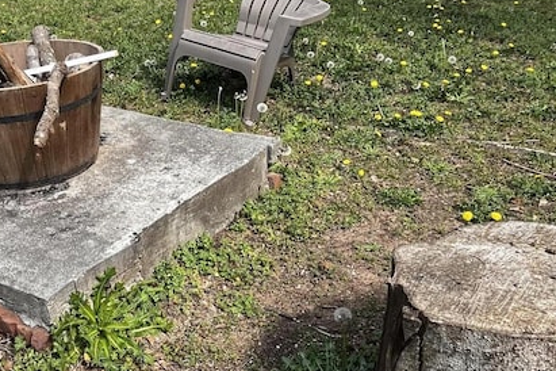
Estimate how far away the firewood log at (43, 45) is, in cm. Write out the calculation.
Edge pixels: (38, 25), (48, 65)
Actual span ≈ 18.5 cm
Span in pixels = √((48 − 38)² + (65 − 25)²) = 41 px
Focal length ≈ 620 px
Distance from the camera = focal length × actual span / span in pixels = 620 × 18.5 / 41 = 279.8 cm
